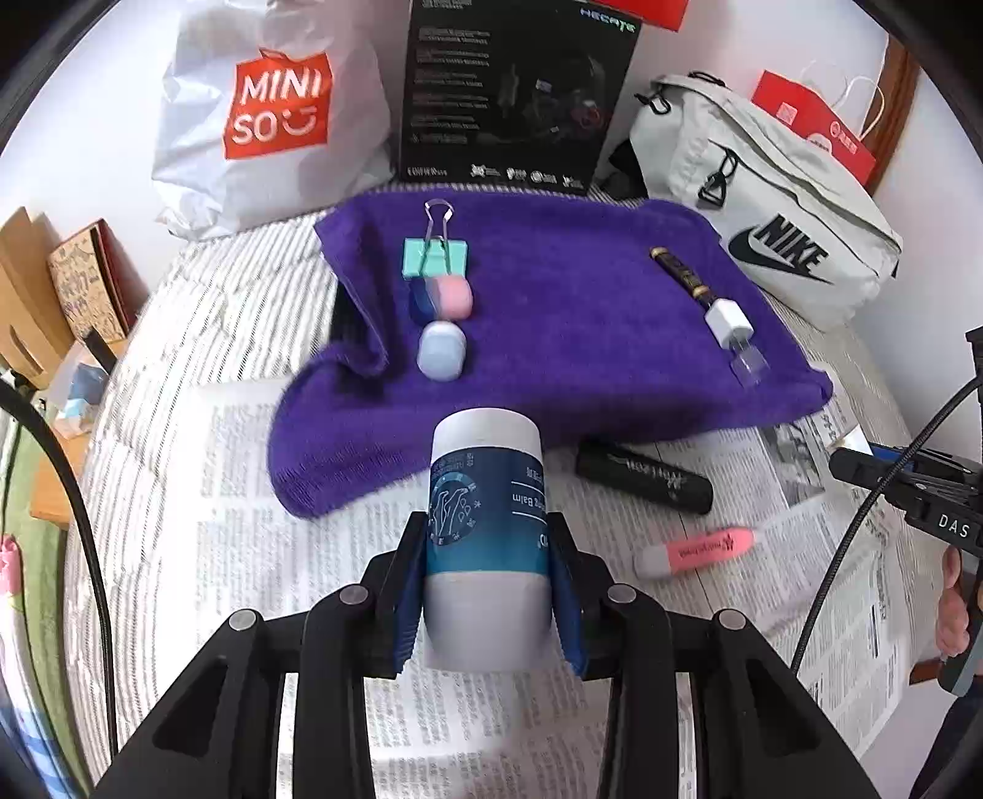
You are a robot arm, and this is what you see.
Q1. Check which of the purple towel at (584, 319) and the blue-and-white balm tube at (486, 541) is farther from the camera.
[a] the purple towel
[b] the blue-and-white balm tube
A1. [a]

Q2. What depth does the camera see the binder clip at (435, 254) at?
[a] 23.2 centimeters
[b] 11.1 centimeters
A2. [a]

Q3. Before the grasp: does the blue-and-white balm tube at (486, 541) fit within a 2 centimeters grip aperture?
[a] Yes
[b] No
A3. [b]

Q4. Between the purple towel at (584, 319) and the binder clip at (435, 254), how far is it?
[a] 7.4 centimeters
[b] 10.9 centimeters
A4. [b]

